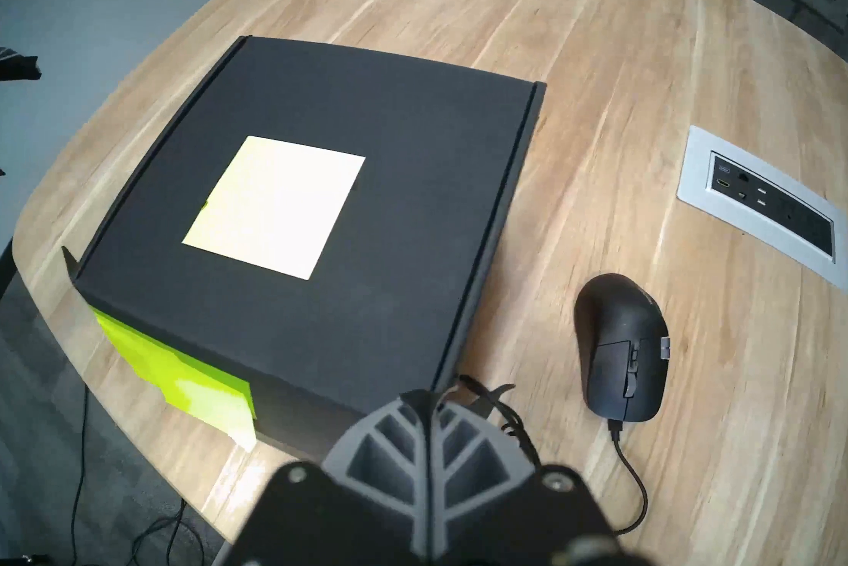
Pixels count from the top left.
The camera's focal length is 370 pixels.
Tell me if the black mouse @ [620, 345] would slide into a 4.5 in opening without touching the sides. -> yes
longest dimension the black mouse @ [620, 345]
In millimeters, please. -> roughly 122 mm
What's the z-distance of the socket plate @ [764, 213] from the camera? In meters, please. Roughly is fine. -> roughly 0.35 m
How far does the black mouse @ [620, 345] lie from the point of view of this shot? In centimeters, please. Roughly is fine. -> roughly 27 cm
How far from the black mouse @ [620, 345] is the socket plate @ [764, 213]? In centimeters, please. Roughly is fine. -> roughly 27 cm
